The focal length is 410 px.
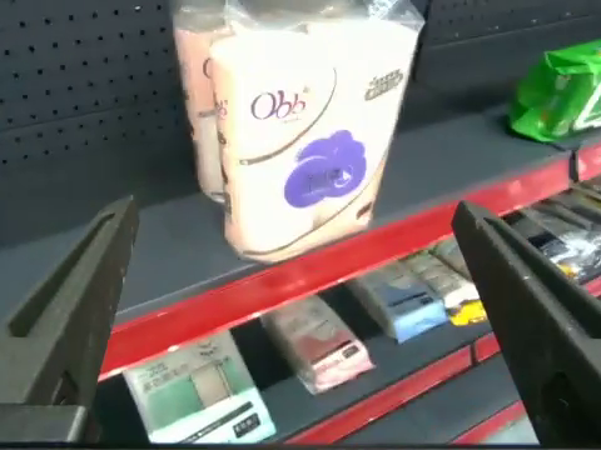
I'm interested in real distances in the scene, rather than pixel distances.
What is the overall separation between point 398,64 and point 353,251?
170mm

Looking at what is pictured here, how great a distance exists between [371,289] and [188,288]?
20.64 inches

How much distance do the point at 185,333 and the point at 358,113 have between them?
0.226m

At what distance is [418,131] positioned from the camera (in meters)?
0.551

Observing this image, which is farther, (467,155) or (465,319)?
(465,319)

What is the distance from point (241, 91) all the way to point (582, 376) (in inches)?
9.23

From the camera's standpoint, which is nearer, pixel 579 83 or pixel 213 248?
pixel 213 248

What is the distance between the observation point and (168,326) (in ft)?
1.090

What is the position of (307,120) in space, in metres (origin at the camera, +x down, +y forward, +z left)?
(-0.074, 0.291, -0.004)

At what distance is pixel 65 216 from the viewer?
16.14 inches

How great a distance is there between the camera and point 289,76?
0.872ft

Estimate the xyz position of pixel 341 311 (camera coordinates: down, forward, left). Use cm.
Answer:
(17.1, 81.3, -7.8)

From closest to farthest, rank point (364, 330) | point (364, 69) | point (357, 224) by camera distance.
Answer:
point (364, 69) < point (357, 224) < point (364, 330)

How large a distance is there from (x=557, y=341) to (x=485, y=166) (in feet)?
1.419

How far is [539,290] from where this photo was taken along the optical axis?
0.315ft

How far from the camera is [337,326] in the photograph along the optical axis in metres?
0.740

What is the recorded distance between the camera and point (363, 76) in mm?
292

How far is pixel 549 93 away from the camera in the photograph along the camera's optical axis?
0.539m

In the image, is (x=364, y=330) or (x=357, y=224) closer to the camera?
(x=357, y=224)

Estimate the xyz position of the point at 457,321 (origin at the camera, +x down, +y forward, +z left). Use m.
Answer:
(0.189, 0.821, -0.304)

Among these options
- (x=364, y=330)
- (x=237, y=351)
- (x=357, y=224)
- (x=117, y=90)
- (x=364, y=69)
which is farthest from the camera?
(x=364, y=330)

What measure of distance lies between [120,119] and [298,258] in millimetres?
312

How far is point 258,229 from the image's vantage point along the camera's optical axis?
0.335 meters
